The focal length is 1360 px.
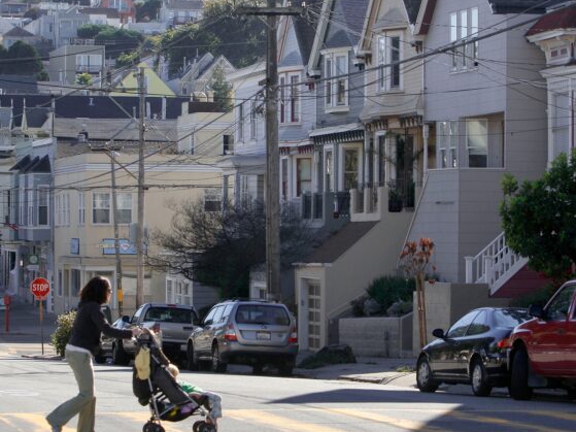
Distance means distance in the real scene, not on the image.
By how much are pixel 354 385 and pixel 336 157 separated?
21.9 metres

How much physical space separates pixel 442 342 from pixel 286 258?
2095 cm

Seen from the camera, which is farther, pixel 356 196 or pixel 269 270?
pixel 356 196

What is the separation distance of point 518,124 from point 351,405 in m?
19.6

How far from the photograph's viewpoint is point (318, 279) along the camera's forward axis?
41.0 meters

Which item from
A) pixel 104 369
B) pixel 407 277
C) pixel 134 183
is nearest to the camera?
pixel 104 369

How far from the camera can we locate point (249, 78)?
55.8 m

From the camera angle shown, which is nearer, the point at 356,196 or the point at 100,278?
the point at 100,278

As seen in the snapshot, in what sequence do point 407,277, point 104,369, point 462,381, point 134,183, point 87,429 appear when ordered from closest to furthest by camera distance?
point 87,429 → point 462,381 → point 104,369 → point 407,277 → point 134,183

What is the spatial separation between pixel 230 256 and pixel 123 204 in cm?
2265

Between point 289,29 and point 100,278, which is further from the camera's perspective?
point 289,29

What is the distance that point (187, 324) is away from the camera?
35755 mm

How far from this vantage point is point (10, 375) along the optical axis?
1093 inches

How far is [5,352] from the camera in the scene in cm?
4596

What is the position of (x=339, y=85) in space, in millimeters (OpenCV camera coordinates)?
(1750, -4445, 46373)

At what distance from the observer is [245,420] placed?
16.1 metres

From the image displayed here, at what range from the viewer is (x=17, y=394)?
821 inches

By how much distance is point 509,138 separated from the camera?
36606mm

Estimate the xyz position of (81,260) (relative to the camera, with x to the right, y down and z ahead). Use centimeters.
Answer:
(-1028, 221, 6800)

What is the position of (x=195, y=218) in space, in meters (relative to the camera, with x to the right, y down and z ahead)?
(-3.13, 0.07, 46.08)

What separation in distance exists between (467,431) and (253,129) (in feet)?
132

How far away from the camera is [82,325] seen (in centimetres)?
1416

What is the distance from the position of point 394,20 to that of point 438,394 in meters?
21.1
